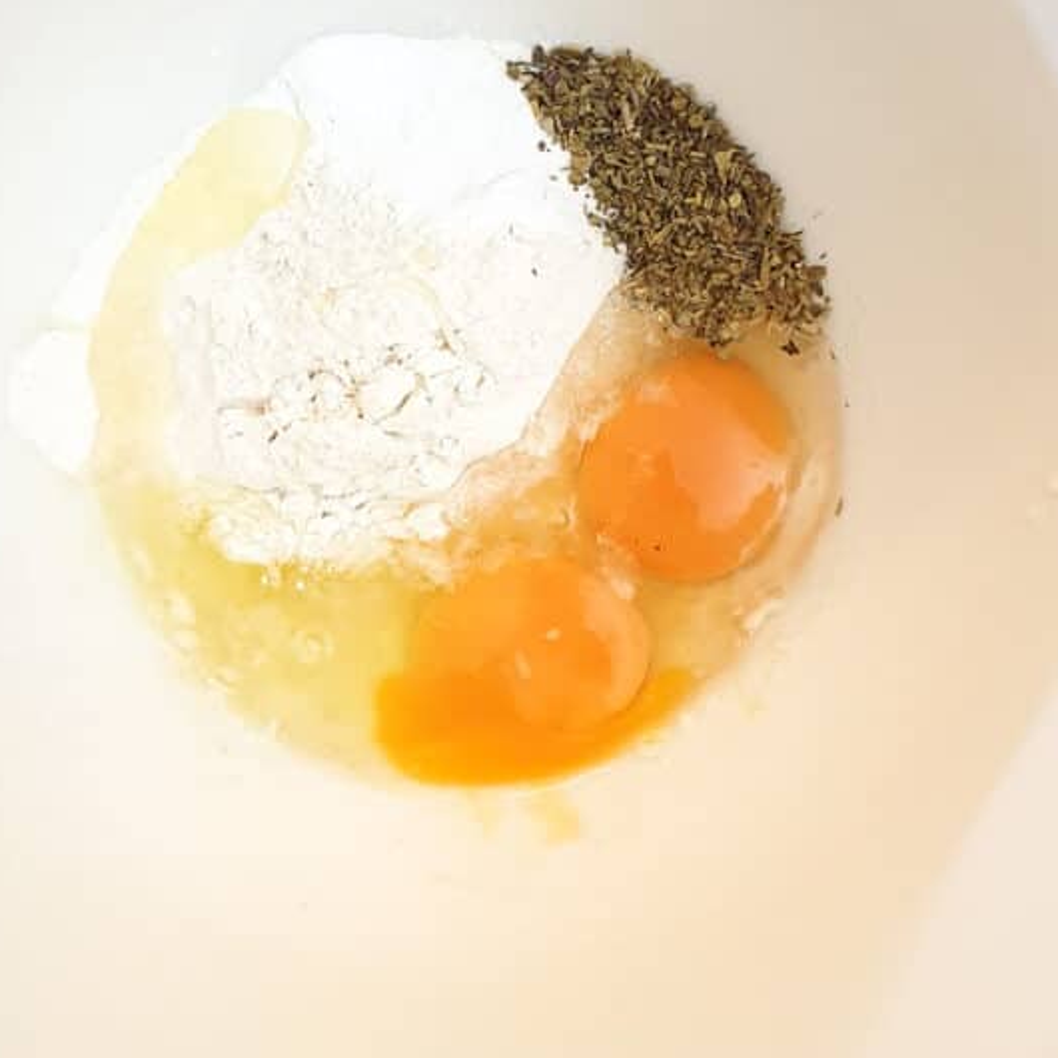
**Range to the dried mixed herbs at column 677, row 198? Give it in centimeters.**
About 40.9 cm from the camera.

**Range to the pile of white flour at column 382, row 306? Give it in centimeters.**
About 40.8 cm from the camera.

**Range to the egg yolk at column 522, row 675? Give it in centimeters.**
About 40.7 cm from the camera.

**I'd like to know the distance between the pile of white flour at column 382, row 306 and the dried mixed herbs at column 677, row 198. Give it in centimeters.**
Straight line: 4.7 cm.

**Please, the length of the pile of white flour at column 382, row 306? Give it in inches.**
Best guess, 3.4 in.

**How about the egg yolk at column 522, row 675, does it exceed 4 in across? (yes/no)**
No

